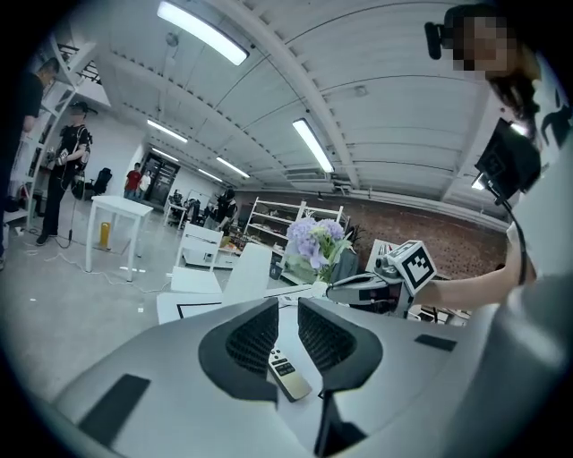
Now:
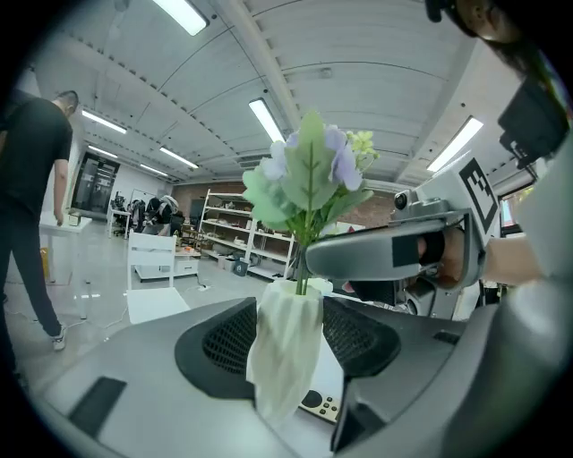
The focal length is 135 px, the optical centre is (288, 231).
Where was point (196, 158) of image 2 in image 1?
[248, 169]
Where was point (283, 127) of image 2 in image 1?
[325, 144]
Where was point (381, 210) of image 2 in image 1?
[425, 231]
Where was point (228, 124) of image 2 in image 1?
[276, 140]
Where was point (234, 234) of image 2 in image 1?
[274, 240]
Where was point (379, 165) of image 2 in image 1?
[423, 181]
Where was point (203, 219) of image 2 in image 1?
[249, 223]
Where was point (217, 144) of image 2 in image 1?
[267, 157]
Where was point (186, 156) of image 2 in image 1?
[240, 166]
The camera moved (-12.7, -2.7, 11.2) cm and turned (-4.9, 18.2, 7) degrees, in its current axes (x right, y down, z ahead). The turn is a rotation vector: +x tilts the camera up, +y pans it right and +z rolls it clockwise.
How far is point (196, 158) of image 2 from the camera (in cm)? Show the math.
Match in image 1: (248, 169)
Lens distortion: too large to triangulate
Depth by eye ~ 348.1 cm
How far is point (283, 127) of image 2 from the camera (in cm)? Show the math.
Match in image 1: (325, 144)
Lens distortion: too large to triangulate
Depth by eye ~ 204.4 cm
